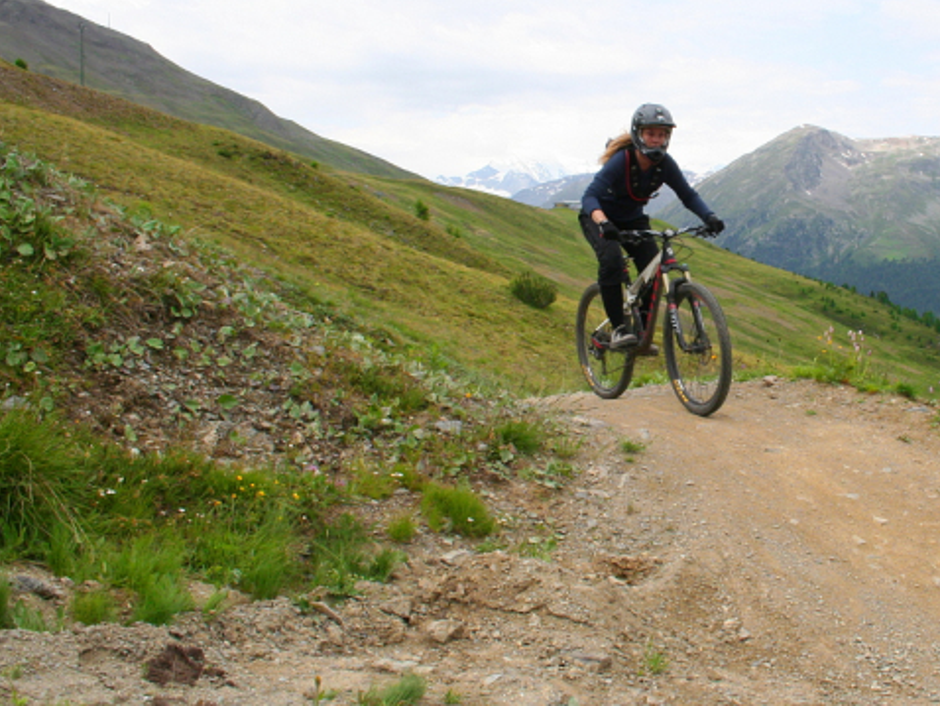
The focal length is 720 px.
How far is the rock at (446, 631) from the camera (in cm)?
434.6
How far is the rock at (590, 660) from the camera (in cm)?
420.7
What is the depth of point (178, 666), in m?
3.342
